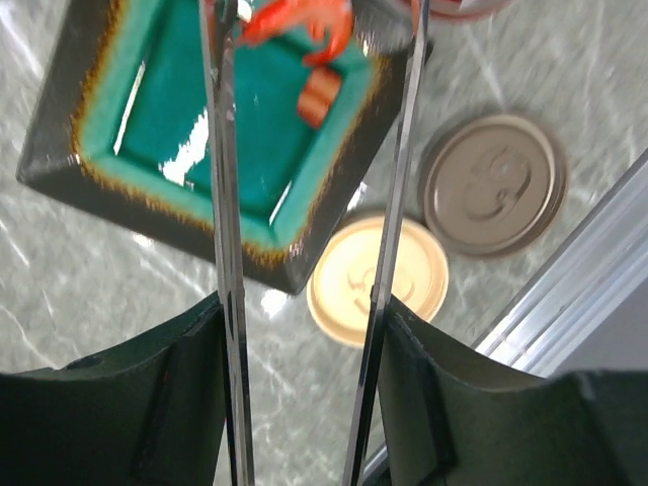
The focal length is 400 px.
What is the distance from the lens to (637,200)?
0.338 metres

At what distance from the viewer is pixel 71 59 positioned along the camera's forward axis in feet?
0.779

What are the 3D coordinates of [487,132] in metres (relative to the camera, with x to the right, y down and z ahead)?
(0.124, -0.086, 0.298)

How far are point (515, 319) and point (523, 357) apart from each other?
0.048 metres

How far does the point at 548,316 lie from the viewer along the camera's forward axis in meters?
0.373

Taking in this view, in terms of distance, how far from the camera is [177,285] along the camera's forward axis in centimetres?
32.3

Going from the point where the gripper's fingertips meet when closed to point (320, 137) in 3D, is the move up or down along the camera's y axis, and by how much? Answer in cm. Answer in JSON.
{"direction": "up", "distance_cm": 9.4}

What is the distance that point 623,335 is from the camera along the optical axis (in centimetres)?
39.0

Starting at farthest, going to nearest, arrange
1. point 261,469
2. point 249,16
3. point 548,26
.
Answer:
point 261,469 → point 548,26 → point 249,16

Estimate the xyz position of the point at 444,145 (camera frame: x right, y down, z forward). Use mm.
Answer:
(91, -75, 295)

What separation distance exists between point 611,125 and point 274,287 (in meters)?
0.296

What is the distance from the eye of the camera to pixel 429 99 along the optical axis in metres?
0.291

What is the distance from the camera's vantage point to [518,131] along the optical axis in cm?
30.2

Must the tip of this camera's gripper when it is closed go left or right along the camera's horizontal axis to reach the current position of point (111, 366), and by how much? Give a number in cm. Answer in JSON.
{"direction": "left", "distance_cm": 3.3}

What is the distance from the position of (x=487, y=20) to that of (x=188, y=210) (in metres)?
0.251

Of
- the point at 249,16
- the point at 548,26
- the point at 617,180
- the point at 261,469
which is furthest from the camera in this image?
the point at 261,469

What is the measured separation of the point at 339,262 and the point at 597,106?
23.6 centimetres

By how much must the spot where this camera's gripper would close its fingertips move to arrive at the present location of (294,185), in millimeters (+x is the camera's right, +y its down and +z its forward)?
(-15, -61, 142)

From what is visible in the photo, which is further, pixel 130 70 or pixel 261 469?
pixel 261 469

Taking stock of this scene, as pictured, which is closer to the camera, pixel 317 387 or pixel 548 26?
pixel 548 26

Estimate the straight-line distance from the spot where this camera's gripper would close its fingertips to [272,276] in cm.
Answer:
15.7

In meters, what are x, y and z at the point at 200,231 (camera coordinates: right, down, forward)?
(-0.089, -0.010, 0.289)

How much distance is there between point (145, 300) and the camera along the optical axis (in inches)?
12.81

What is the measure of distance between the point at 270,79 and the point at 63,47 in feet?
0.407

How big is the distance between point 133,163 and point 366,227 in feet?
0.572

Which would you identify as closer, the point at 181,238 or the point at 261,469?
the point at 181,238

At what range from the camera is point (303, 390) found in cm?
37.6
